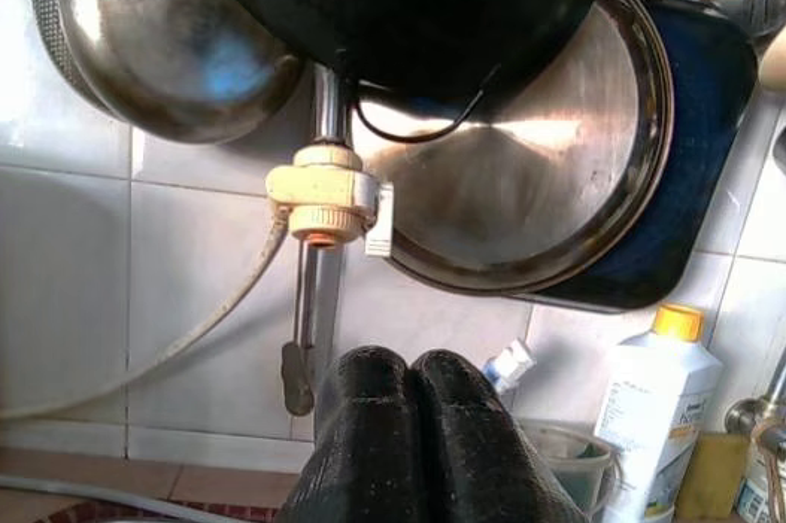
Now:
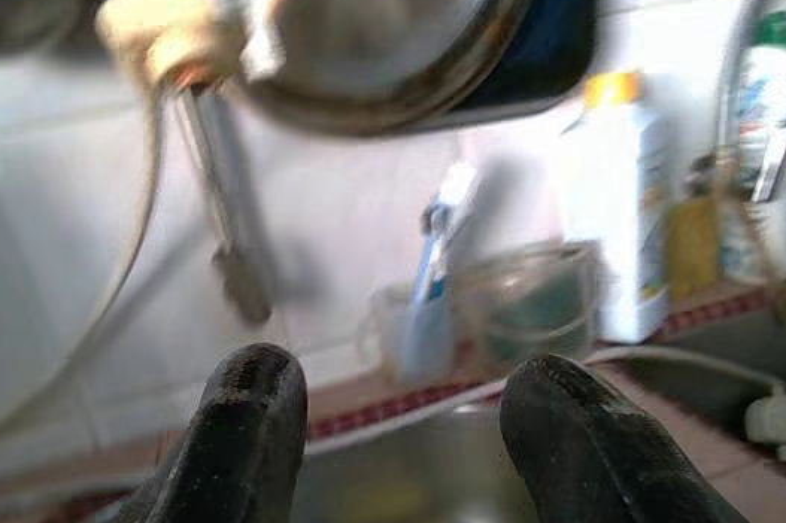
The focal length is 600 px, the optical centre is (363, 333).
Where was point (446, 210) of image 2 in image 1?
[495, 377]
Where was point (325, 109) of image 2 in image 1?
[422, 258]
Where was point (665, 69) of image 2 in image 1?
[741, 313]
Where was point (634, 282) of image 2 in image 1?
[644, 498]
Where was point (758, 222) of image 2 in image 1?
[785, 481]
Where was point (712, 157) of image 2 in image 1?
[760, 404]
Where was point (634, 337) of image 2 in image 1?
out of view
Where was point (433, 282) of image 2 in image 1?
hidden
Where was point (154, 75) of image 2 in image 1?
[290, 224]
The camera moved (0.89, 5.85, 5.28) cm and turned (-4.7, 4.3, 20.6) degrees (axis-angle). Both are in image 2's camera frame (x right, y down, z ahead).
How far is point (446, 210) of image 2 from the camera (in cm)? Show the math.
Match in image 1: (495, 377)
Lens distortion: small
With the camera's turn undone = (495, 377) rotated by (4.7, -4.3, -20.6) degrees = (448, 288)
Disparity in y = 288 - 210 = 78 px
Pixels from centre = 288 - 333 = -45 px
Depth = (focal length × move down - pixels from centre × move ahead) / disparity = (600 × 5.85 - (-45) × 5.28) / 78 = (3510 - (-237.6)) / 78 = 3747.6 / 78 = 48.0 cm
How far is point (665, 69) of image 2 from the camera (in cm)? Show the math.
Match in image 1: (741, 313)
Lens distortion: small
With the camera's turn undone = (741, 313) rotated by (4.7, -4.3, -20.6) degrees = (648, 146)
Disparity in y = 146 - 69 = 77 px
Pixels from centre = 146 - 333 = -187 px
Depth = (focal length × move down - pixels from centre × move ahead) / disparity = (600 × 5.85 - (-187) × 5.28) / 77 = (3510 - (-987.36)) / 77 = 4497.36 / 77 = 58.4 cm
